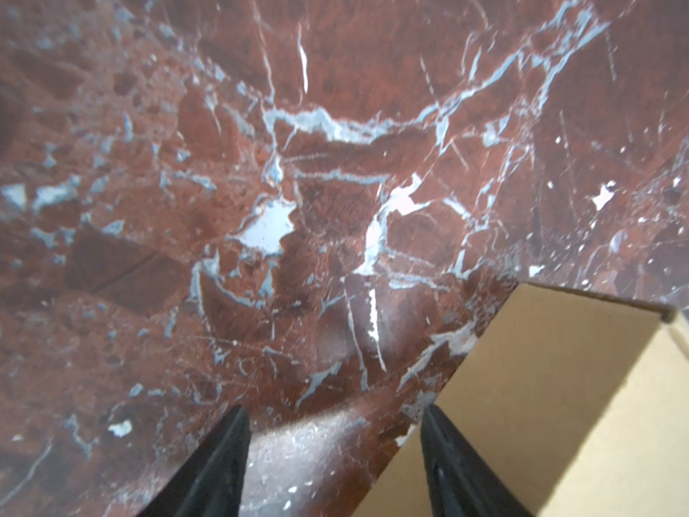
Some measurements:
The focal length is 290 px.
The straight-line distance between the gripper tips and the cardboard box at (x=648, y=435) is 9.2 cm.
